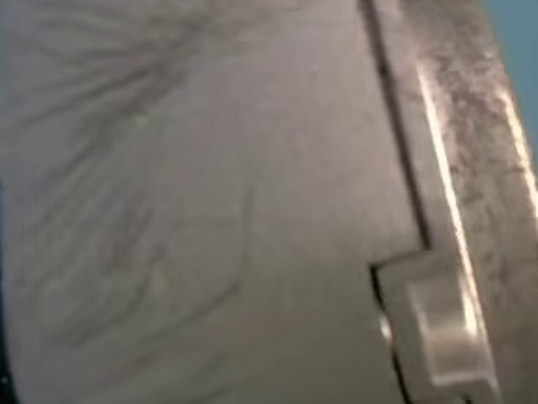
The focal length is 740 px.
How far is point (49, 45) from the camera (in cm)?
6.1
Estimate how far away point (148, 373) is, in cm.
5.6
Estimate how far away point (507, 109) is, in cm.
6.6
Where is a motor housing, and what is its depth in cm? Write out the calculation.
Position in the image: (226, 216)
Endpoints: (3, 309), (532, 168)
Size in the image = sqrt((532 - 3)^2 + (309 - 168)^2) = 547 px
Physical size: about 4.5 cm
Distance from the camera = focal length * physical size / size in the image = 740 * 4.5 / 547 = 6.1 cm
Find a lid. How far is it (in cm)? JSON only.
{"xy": [479, 201], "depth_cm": 6.4}
